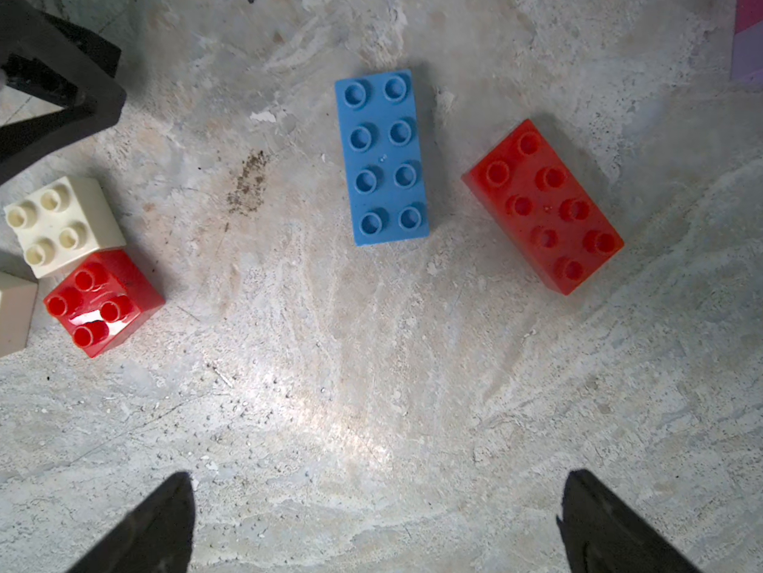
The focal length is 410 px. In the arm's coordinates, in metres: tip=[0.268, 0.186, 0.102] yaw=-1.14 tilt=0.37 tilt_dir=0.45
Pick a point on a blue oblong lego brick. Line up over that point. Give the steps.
Blue oblong lego brick: pixel (375, 100)
Where the gripper would land: (376, 352)
Gap right in the picture ~ 0.000 m
Gap up in the picture ~ 0.102 m
Picture right, in the arm's axes = (cos(yaw), sin(yaw)) = (cos(-1.14), sin(-1.14)) = (0.418, -0.909)
Picture up, in the arm's axes = (-sin(yaw), cos(yaw)) = (0.909, 0.418)
Move = gap right * picture right + gap up * picture up = 0.000 * (0.418, -0.909) + 0.102 * (0.909, 0.418) = (0.093, 0.043) m
Target = tip + move = (0.268, 0.186) + (0.093, 0.043) = (0.361, 0.229) m
Length of the move = sqrt(0.093**2 + 0.043**2) = 0.102 m
Lined up to begin with (within 0.02 m)? 0.102 >= 0.02, so no
